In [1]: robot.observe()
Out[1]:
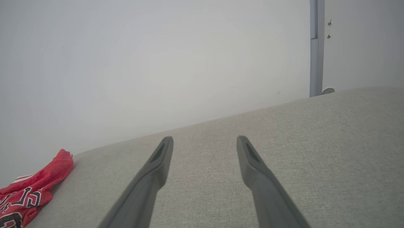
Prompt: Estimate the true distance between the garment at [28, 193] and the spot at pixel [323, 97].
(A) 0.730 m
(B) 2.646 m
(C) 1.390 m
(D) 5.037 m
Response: A

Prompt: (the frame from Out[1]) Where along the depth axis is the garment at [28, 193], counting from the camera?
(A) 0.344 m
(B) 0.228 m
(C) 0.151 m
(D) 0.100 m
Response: A

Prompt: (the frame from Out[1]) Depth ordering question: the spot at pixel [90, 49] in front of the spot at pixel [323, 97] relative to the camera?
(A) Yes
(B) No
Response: B

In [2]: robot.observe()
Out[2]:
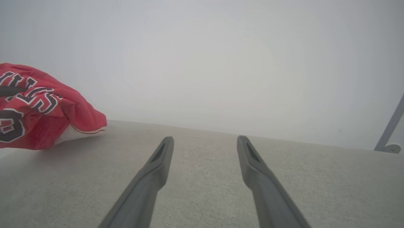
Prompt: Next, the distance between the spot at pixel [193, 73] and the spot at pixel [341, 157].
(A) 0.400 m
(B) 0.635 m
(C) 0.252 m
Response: A

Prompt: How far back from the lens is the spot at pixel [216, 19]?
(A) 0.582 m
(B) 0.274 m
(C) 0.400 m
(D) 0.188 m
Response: C

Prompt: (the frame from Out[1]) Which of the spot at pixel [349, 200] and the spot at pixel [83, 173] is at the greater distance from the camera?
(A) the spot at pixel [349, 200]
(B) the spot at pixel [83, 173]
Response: B

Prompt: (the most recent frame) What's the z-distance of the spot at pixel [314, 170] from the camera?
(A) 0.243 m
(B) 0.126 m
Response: A

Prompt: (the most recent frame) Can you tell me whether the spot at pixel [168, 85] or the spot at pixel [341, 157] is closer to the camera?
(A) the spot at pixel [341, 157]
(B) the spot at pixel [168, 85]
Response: A

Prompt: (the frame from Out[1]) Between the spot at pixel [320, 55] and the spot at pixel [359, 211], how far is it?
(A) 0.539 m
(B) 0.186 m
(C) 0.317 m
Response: A

